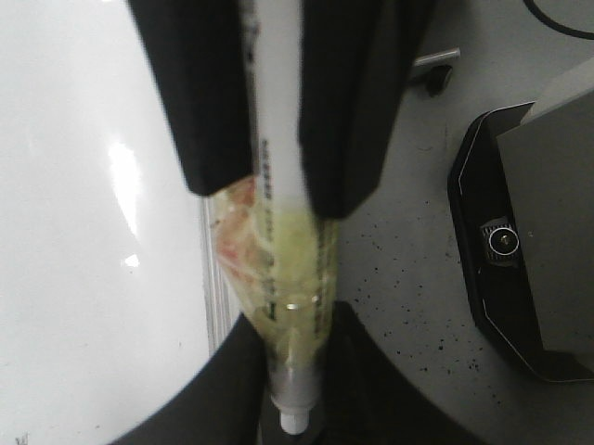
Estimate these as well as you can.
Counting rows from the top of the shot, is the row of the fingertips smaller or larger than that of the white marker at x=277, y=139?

larger

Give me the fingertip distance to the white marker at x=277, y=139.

5.9 cm

